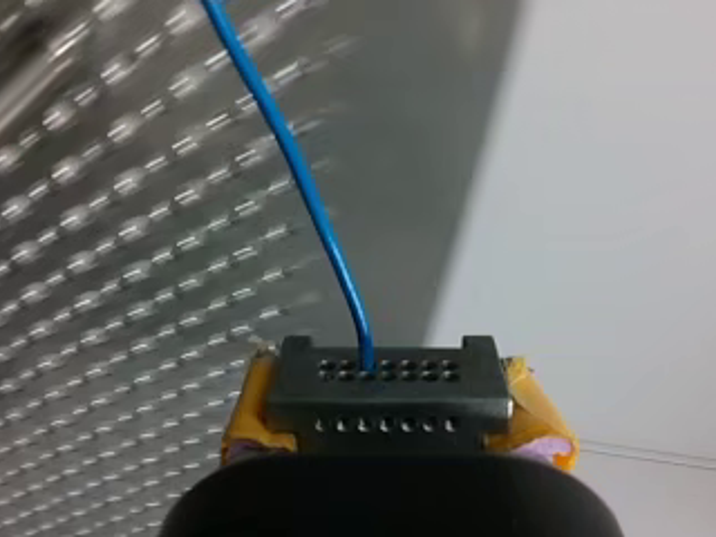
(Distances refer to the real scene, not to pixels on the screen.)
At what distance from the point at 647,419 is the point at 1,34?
1115 mm

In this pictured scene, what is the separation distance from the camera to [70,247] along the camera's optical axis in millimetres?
248

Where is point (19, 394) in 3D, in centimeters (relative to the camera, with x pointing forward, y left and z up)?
(30.3, 15.0, -5.6)

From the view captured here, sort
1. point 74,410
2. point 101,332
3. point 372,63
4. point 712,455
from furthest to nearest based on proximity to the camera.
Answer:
point 712,455, point 74,410, point 101,332, point 372,63

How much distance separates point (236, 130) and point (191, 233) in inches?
1.80

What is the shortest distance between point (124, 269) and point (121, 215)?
0.081 ft

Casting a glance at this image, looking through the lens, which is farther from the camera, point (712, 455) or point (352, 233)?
point (712, 455)

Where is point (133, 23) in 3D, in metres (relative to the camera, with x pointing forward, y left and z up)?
(0.197, 0.064, 0.070)

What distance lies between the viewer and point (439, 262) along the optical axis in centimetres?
24.3

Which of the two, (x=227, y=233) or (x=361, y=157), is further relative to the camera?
(x=227, y=233)

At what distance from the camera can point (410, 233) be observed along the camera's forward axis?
0.772 ft

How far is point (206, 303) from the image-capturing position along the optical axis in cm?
26.2

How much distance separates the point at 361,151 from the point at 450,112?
0.031 metres

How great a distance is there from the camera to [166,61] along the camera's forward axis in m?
0.203

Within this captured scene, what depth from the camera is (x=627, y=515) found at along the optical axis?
120.0 cm

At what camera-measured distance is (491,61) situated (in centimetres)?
19.7

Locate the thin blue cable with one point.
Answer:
(291,157)

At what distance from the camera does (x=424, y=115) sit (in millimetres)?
208
